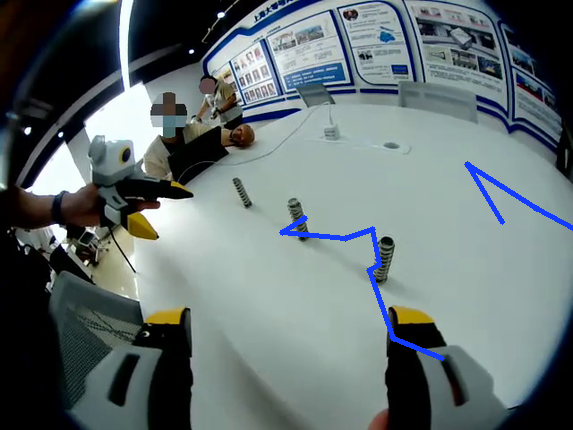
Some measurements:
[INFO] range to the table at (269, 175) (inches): 16
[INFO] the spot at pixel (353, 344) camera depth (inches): 5
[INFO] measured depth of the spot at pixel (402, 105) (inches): 27
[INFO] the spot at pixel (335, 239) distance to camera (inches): 9
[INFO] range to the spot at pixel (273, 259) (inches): 9
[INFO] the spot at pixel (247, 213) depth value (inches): 13
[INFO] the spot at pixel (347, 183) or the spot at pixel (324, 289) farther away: spot at pixel (347, 183)
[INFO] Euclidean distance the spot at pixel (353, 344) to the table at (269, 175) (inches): 14
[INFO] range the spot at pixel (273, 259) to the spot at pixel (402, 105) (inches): 39
